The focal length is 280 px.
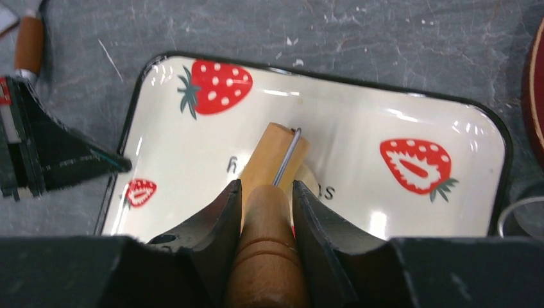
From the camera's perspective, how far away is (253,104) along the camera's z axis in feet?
0.922

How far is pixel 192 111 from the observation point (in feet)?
0.974

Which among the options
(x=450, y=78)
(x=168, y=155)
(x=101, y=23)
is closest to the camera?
(x=450, y=78)

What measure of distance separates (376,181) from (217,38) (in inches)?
8.75

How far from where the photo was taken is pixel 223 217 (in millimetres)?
93

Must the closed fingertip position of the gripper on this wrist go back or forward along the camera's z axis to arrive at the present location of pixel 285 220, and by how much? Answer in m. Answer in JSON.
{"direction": "back", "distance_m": 0.030}

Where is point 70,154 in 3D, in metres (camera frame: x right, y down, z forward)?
(-0.187, -0.001, 0.256)

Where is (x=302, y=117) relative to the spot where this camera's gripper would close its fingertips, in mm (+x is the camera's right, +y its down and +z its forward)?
(32, -53, 118)

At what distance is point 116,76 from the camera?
33.0 cm

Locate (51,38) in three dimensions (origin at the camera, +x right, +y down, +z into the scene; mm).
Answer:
(-290, -154, 362)

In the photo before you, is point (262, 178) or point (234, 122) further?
point (234, 122)

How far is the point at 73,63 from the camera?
13.73 inches

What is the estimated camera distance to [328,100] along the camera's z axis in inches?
10.32

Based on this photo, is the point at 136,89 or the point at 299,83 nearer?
the point at 299,83

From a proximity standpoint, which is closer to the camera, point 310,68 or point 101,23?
point 310,68

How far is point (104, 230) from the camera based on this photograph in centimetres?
30.4

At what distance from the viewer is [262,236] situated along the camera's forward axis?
0.103 meters

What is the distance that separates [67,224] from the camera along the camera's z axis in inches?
12.88

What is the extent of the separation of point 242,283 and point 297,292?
16mm

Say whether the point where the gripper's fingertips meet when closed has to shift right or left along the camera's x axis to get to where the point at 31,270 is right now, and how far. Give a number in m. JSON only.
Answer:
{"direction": "left", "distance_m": 0.026}

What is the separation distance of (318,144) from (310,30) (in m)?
0.116

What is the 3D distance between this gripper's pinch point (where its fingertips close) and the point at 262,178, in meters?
0.075

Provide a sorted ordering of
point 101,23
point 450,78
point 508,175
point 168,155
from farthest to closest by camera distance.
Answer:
point 101,23, point 168,155, point 450,78, point 508,175

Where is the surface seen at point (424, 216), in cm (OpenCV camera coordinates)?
(13.1, 5.2, 23.4)

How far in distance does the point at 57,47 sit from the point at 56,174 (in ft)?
0.689

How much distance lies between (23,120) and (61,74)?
0.170 meters

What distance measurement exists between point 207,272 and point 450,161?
240mm
